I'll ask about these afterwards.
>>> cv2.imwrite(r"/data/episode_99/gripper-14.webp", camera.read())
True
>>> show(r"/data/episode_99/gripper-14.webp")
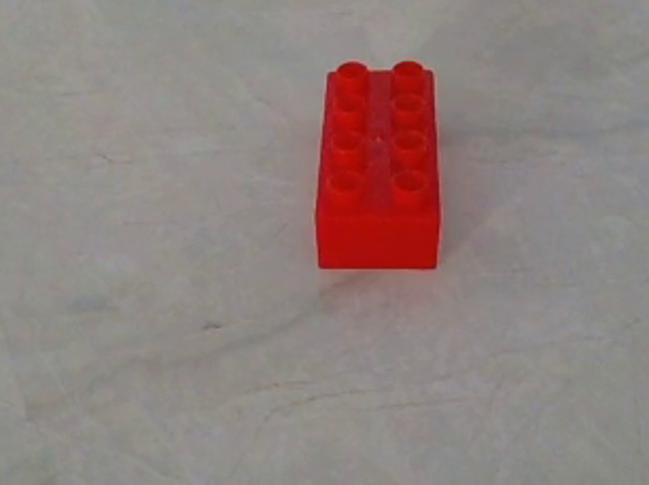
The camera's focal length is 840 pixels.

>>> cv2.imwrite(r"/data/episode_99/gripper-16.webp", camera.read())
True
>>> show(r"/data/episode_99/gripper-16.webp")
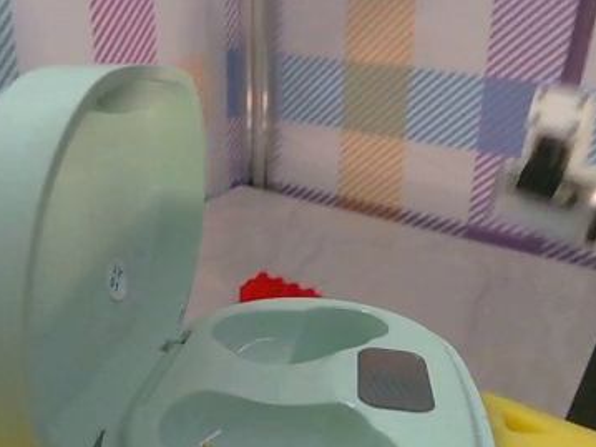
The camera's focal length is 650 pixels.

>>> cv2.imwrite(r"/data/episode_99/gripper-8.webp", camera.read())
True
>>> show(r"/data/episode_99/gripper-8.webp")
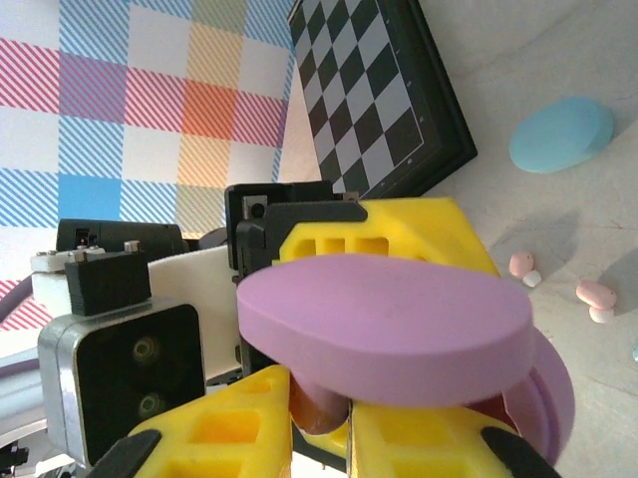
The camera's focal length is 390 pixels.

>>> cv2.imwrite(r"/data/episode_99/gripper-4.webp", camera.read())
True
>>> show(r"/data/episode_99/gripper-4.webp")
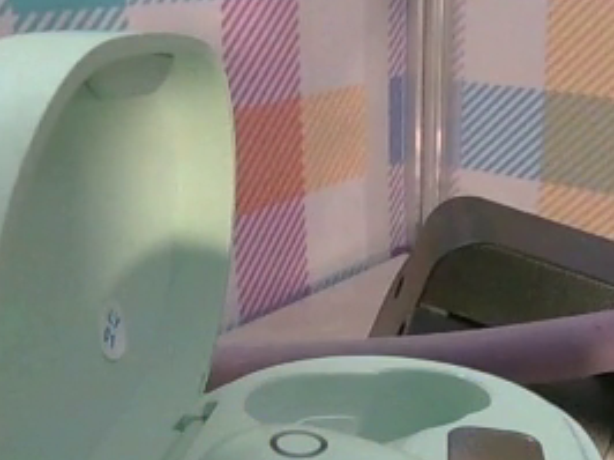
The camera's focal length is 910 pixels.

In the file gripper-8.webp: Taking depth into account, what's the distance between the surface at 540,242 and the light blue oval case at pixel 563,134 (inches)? 3.1
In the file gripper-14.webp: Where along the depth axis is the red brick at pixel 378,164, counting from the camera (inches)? 8.9
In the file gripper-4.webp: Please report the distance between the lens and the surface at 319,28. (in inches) 31.1
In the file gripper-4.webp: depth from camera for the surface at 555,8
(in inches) 31.7
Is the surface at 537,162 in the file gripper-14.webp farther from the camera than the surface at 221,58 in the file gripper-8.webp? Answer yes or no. No.
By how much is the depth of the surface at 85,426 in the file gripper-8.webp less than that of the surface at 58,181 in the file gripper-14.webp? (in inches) 6.1
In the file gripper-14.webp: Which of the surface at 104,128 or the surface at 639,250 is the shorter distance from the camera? surface at 639,250
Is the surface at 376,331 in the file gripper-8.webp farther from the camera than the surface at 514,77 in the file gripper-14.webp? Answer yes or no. No.
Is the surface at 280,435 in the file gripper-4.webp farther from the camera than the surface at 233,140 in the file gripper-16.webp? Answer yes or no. No.
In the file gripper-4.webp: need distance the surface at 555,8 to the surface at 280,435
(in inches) 31.4
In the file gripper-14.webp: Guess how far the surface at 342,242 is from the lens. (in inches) 8.7
